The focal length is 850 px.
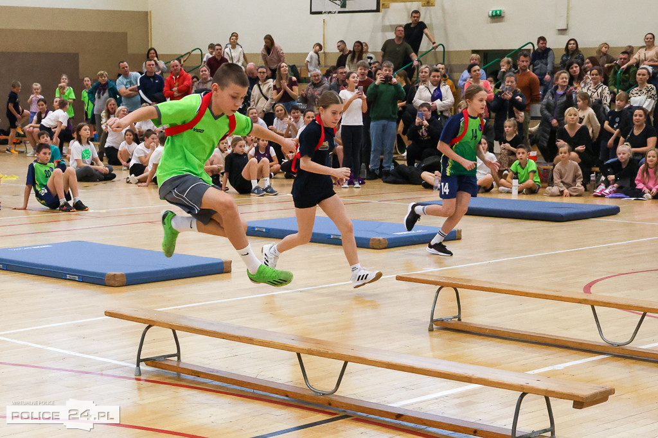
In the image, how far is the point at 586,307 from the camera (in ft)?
22.1

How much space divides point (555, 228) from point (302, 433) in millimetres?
7718

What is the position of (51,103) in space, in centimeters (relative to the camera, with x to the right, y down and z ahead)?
(-868, -361, 2653)

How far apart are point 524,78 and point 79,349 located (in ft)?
45.0

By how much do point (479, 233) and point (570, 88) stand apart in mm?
6289

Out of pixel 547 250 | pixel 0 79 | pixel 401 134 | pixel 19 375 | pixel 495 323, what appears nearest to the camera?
pixel 19 375

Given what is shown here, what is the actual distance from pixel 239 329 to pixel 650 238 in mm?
6965

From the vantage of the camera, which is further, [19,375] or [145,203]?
[145,203]

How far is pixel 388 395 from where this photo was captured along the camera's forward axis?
180 inches

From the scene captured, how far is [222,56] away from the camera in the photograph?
21.5 m

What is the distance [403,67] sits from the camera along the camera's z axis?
1959 centimetres

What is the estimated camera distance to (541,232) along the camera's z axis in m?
10.7

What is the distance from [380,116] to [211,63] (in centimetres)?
684

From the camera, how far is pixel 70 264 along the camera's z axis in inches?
302

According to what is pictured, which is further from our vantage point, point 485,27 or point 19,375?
point 485,27

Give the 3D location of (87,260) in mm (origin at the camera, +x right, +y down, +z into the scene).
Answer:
(-2235, 384, 7852)

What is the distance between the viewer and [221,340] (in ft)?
18.9

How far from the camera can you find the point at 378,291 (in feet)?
24.1

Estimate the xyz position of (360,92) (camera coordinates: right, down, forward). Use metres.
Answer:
(0.55, -2.22, 14.84)

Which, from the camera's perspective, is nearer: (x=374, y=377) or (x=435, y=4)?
(x=374, y=377)

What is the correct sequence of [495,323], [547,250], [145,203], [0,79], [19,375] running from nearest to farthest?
[19,375]
[495,323]
[547,250]
[145,203]
[0,79]

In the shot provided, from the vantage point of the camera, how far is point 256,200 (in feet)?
45.7

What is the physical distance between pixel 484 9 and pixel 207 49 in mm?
9191
